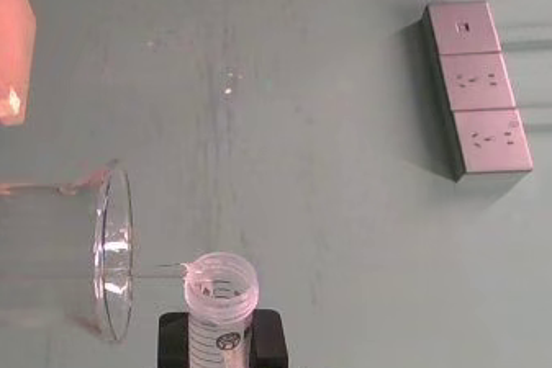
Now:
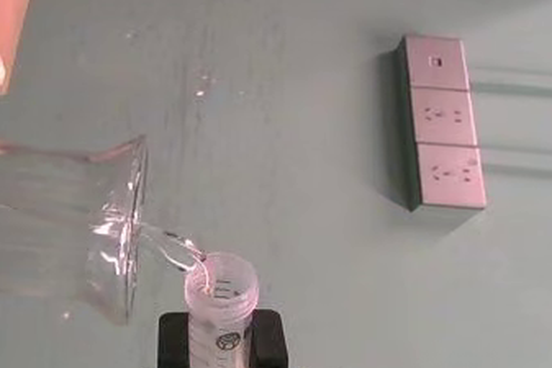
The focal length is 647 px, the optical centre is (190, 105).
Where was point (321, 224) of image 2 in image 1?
[366, 207]
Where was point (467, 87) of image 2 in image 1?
[499, 48]
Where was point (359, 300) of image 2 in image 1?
[414, 278]
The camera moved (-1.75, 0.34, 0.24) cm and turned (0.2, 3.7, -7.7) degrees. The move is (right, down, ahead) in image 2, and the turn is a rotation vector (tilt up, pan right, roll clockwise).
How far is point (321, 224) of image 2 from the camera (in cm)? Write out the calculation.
Same point in image 1: (366, 207)
Lens distortion: small
Without the rotation = (366, 207) rotated by (-0.2, -3.7, 7.7) degrees = (307, 227)
Parallax in x = 307 - 321 = -14 px
Pixels from centre = 307 - 190 = 117 px
Depth = (focal length · move right - pixels from centre · move ahead) / parallax = (647 · (-1.75) - 117 · 0.24) / (-14) = (-1132.25 - 28.08) / (-14) = -1160.33 / (-14) = 82.9 cm
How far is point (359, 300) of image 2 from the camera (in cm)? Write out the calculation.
Same point in image 1: (414, 278)
Lens distortion: small
Without the rotation = (414, 278) rotated by (-0.2, -3.7, 7.7) degrees = (344, 302)
Parallax in x = 344 - 359 = -15 px
Pixels from centre = 344 - 190 = 154 px
Depth = (focal length · move right - pixels from centre · move ahead) / parallax = (647 · (-1.75) - 154 · 0.24) / (-15) = (-1132.25 - 36.96) / (-15) = -1169.21 / (-15) = 77.9 cm
